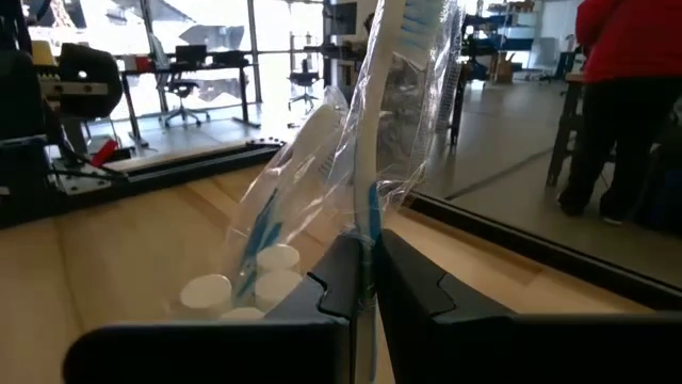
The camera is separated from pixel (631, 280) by 28.8 cm.
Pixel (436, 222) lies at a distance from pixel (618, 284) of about 17.6 cm.
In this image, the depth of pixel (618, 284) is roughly 29.3 cm.
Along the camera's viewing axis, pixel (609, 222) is 220.7 cm out.
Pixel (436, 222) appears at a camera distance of 41.0 cm.
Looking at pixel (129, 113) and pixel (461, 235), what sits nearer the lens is pixel (461, 235).
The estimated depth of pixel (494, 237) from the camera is 36.6 cm.
